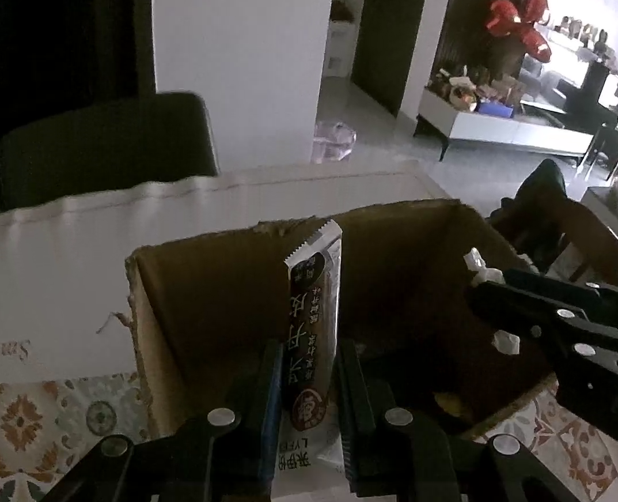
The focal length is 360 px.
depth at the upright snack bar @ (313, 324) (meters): 0.120
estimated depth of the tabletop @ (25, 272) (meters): 0.333
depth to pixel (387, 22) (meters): 2.466
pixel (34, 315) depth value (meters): 0.297
